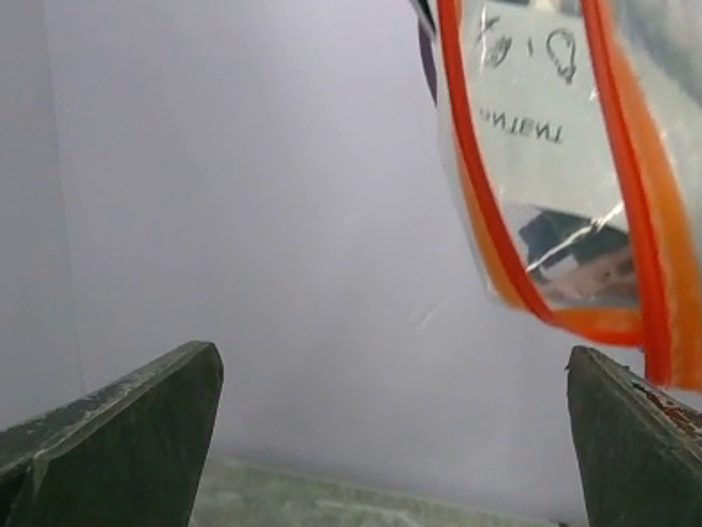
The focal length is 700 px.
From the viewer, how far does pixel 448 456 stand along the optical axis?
79.9 centimetres

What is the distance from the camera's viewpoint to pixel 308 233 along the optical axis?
0.785 meters

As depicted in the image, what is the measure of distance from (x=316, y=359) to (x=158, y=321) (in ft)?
0.692

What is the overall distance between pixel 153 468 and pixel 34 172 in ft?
2.631

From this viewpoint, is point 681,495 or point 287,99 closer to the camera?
point 681,495

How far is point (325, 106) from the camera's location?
738 mm

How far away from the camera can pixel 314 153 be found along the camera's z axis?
756 mm

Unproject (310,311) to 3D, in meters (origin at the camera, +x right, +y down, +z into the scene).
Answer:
(-0.045, 0.054, 0.810)

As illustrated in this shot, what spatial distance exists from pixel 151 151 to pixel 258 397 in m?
0.315

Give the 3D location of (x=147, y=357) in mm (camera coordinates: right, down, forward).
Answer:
(-256, 120, 914)

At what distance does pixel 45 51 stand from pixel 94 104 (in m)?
0.078

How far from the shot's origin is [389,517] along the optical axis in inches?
29.36

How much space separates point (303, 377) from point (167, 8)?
1.424 ft

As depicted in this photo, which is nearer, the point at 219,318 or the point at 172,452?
the point at 172,452

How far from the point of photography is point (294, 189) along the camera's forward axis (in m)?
0.775

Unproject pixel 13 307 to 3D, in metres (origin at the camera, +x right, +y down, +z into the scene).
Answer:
(-0.390, 0.051, 0.849)

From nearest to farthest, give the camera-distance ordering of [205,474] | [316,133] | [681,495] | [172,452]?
[681,495], [172,452], [316,133], [205,474]

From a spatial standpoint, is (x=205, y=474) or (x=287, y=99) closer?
(x=287, y=99)

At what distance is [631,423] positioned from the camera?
0.105 meters

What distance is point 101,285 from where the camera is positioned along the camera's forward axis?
0.907 m

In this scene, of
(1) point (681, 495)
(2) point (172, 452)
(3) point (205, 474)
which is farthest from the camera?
(3) point (205, 474)

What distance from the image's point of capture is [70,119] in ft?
2.799

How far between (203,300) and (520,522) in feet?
1.460
